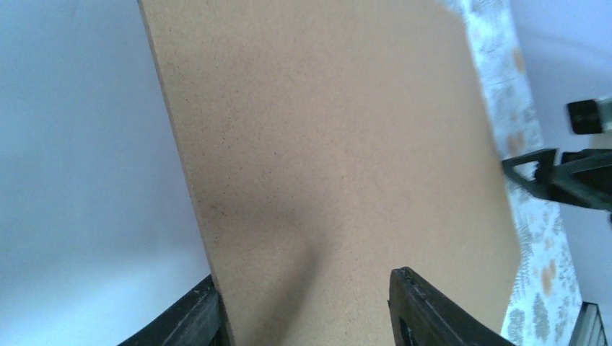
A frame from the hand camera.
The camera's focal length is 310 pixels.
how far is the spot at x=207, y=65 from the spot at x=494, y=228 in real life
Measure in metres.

I get 0.334 meters.

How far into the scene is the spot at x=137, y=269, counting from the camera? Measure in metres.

The spot at x=137, y=269 sits about 0.128 meters away.

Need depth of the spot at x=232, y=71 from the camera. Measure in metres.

It's about 0.106 meters away.

